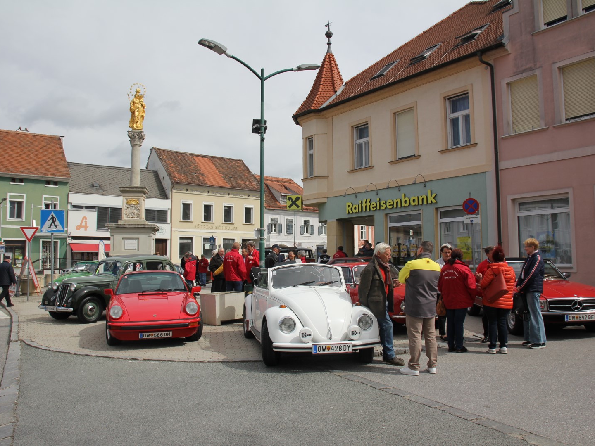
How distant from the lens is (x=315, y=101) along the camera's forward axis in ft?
75.6

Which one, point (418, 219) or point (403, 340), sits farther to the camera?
point (418, 219)

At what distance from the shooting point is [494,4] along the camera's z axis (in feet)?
64.2

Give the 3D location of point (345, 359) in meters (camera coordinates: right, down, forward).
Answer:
(0.73, 2.08, 8.02)

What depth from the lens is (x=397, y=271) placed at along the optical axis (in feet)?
37.1

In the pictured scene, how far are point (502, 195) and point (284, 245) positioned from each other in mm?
41415

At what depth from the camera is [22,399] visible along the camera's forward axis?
6068 millimetres

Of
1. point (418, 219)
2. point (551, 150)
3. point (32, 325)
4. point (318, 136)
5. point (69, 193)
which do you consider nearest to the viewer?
point (32, 325)

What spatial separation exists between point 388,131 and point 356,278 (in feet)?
32.4

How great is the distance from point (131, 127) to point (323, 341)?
85.4 ft

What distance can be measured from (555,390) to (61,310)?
1077 cm

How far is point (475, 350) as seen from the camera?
859 centimetres

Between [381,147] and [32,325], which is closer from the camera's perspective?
[32,325]

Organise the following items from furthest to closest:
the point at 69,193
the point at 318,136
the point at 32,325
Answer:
the point at 69,193, the point at 318,136, the point at 32,325

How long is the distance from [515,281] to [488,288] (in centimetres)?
253

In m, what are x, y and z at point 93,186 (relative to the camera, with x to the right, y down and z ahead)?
(-19.16, -3.39, 49.86)

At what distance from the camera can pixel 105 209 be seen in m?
49.1

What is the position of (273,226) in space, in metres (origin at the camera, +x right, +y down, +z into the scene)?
(-2.57, 0.42, 57.34)

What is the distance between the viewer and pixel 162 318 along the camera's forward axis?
9189mm

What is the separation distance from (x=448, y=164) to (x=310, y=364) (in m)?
11.5

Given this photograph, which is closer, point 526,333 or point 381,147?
point 526,333

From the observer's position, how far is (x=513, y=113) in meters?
15.8

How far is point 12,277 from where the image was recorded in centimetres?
1725
